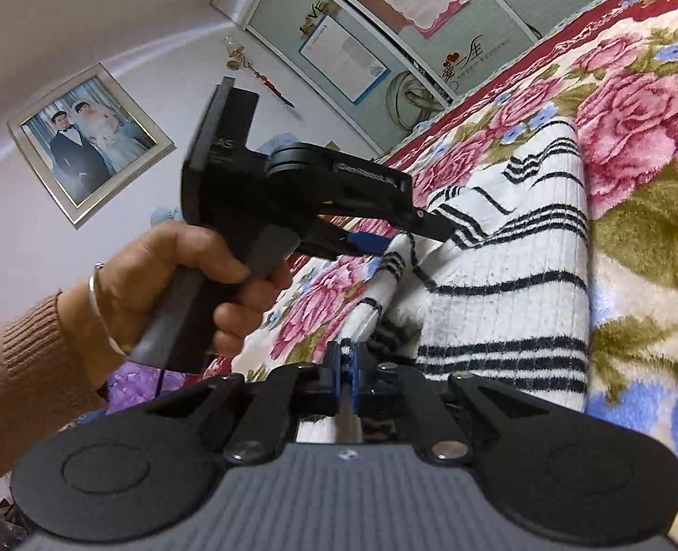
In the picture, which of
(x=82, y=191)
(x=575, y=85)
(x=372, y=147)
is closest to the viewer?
(x=575, y=85)

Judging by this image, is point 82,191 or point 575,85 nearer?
point 575,85

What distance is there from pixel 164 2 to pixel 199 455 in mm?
2812

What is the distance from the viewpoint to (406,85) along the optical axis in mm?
2060

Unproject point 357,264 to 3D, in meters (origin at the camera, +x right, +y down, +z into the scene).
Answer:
(0.029, -0.018, 0.558)

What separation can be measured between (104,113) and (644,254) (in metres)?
2.275

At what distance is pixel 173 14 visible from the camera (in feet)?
6.128

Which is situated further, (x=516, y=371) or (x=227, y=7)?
(x=227, y=7)

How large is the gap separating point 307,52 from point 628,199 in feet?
8.624

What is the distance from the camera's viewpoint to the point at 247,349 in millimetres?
754

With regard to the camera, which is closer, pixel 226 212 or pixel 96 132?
pixel 226 212

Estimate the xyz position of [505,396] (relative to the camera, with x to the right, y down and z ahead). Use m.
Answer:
(0.041, 0.030, 0.075)

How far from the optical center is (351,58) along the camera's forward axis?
2.088m

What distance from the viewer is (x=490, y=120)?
0.569 m

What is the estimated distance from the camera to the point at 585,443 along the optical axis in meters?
0.049

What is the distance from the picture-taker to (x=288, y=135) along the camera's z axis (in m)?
1.926

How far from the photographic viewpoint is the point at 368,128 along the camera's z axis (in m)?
2.468

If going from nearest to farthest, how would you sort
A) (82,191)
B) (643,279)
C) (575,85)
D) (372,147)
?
(643,279)
(575,85)
(82,191)
(372,147)

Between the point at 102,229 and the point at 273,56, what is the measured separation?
185.3 cm

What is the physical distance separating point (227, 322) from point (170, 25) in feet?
9.296

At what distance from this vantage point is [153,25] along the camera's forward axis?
1.776m

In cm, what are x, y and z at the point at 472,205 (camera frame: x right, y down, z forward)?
(11.0, -5.8, 26.6)

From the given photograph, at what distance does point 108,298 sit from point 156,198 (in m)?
1.728
